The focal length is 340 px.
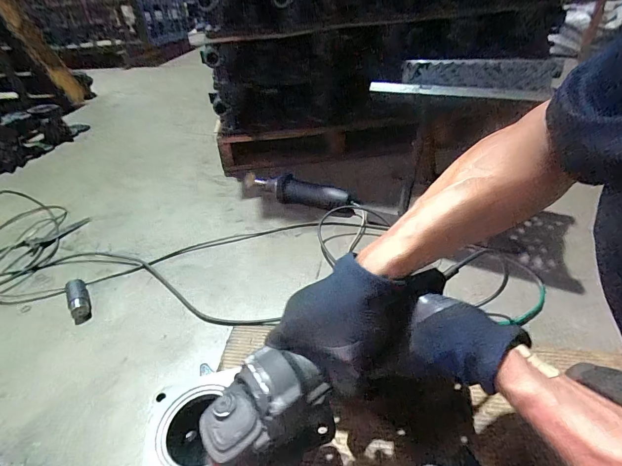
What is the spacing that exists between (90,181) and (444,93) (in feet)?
3.736

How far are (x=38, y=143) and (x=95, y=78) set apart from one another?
0.904m

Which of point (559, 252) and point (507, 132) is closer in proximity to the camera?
point (507, 132)

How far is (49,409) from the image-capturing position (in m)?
0.510

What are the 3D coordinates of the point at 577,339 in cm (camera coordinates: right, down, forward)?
(41.9, 16.8, 53.8)

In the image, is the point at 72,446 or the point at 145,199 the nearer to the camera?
the point at 72,446

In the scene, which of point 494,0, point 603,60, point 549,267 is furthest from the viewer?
point 494,0

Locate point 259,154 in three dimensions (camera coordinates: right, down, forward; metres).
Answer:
(-0.160, -0.243, 1.064)

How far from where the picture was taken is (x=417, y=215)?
0.313 metres

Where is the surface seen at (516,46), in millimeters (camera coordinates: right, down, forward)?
(623, -568, 1040)

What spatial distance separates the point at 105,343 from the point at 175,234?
0.987ft

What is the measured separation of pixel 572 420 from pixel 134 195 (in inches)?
41.62

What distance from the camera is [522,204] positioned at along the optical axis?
30.9 centimetres

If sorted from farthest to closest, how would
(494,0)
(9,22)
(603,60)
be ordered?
(9,22) → (494,0) → (603,60)

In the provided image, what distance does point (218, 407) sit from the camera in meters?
0.287

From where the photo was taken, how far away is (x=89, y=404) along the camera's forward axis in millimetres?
512

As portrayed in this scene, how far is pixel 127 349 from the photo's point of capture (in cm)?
58.2

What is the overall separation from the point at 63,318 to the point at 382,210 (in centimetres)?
69.0

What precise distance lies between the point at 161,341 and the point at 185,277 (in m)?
0.155

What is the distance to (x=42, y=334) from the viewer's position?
0.621 metres

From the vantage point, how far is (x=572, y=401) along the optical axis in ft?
0.779

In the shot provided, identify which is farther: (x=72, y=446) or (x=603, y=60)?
(x=72, y=446)

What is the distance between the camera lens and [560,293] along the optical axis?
603 millimetres
